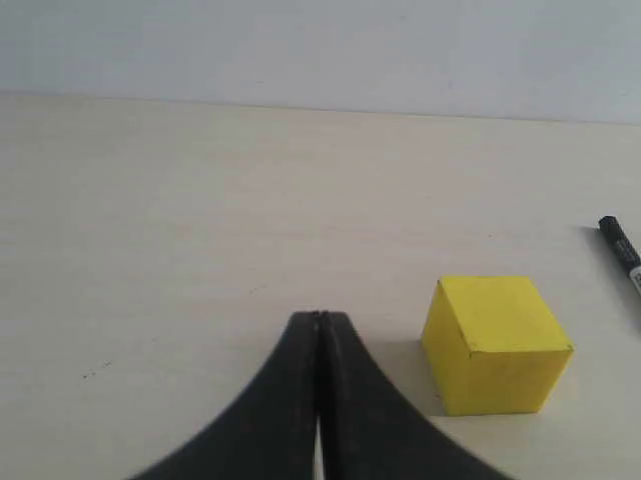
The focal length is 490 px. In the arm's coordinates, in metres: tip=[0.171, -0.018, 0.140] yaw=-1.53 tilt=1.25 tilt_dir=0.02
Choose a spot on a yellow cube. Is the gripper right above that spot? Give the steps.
Yellow cube: pixel (495, 344)
Going straight down, the gripper lands: below the picture
Error right in the picture ≈ 0.102 m
Error up in the picture ≈ 0.093 m
Picture right, in the arm's axes = (cos(yaw), sin(yaw)) = (cos(-1.53), sin(-1.53)) = (0.041, -0.999)
Picture up, in the arm's axes = (-sin(yaw), cos(yaw)) = (0.999, 0.041)
Move = error right × picture right + error up × picture up = 0.102 × (0.041, -0.999) + 0.093 × (0.999, 0.041) = (0.097, -0.098) m
Goal = tip + move = (0.171, -0.018) + (0.097, -0.098) = (0.268, -0.116) m
Distance to move = √(0.097² + (-0.098)²) = 0.138 m
Lined up (within 0.02 m)? 0.138 ≥ 0.02, so no
